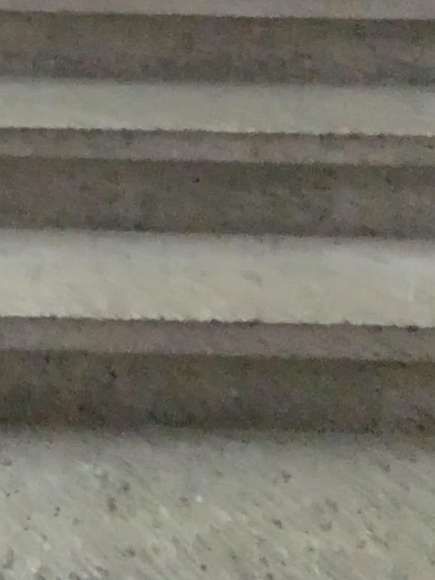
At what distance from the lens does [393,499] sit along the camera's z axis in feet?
4.44

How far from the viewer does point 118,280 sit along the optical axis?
1.49m

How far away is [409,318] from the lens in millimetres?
1444

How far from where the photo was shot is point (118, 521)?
4.15ft

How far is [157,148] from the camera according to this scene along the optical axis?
1645 millimetres

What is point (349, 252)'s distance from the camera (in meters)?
1.62

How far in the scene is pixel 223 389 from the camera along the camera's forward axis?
1.46m

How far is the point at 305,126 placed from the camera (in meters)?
1.68

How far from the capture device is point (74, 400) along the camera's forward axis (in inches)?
57.0
